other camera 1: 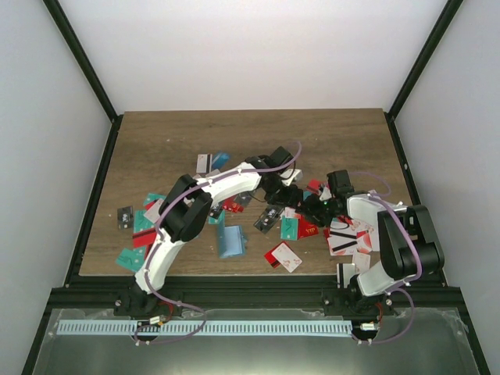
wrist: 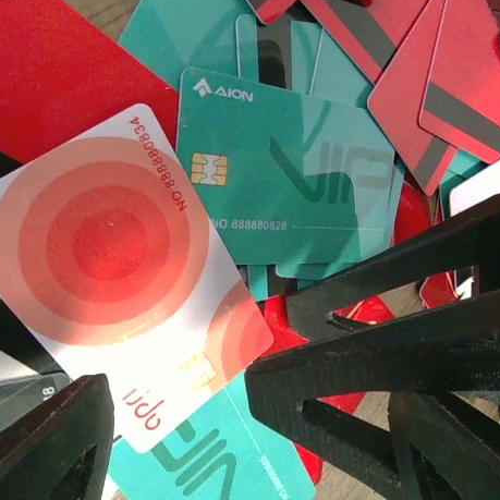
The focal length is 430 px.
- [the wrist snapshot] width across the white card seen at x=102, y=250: 5.4 cm.
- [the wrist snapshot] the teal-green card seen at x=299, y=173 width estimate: 5.4 cm.
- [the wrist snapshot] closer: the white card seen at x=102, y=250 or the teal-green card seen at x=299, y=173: The white card.
